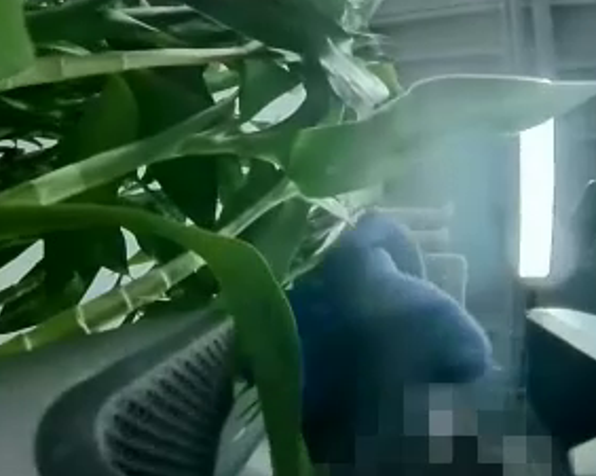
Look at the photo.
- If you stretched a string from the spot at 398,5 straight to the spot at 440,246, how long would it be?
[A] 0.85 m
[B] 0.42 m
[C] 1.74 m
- [C] 1.74 m
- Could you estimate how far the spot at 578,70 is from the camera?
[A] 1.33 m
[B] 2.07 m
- [A] 1.33 m
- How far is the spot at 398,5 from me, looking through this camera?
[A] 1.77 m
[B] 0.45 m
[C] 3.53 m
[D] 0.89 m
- [A] 1.77 m
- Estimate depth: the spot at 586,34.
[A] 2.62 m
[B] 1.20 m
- [B] 1.20 m
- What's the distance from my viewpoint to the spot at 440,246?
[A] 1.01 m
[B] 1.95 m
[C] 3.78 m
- [B] 1.95 m
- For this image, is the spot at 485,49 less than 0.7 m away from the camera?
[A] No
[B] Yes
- [A] No
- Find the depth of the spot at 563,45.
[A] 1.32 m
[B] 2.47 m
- [A] 1.32 m
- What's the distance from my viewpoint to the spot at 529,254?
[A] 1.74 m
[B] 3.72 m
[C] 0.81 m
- [A] 1.74 m
